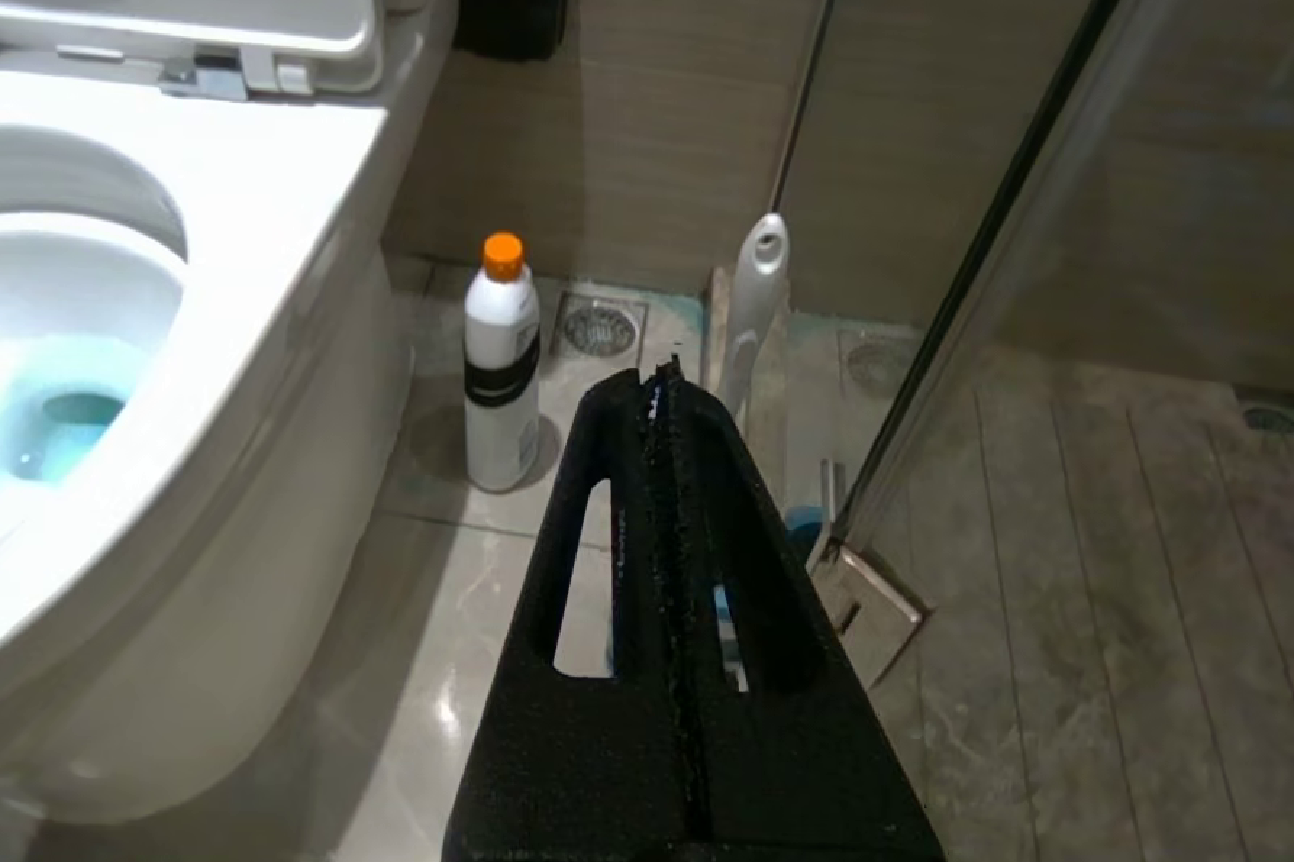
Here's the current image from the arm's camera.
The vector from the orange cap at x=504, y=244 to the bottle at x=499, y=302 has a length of 4.4 cm.
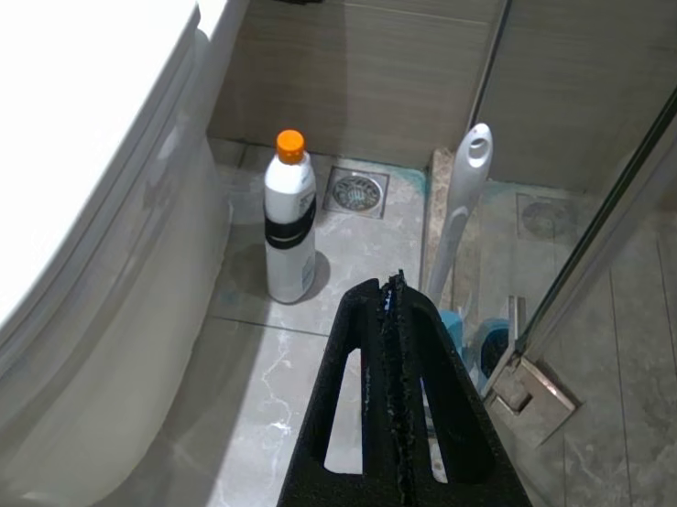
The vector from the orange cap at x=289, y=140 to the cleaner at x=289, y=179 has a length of 4.3 cm.
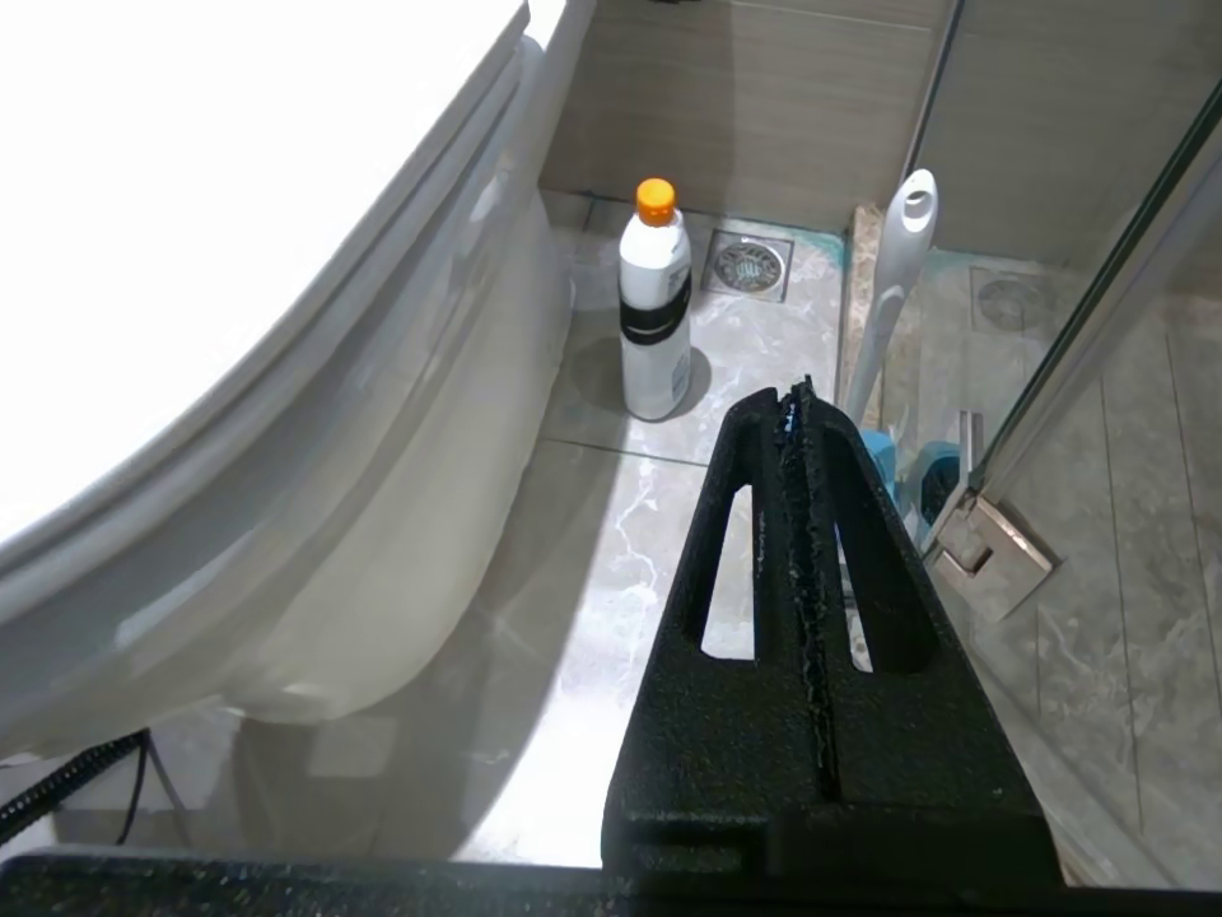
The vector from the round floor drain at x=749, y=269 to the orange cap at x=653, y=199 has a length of 32.8 cm.
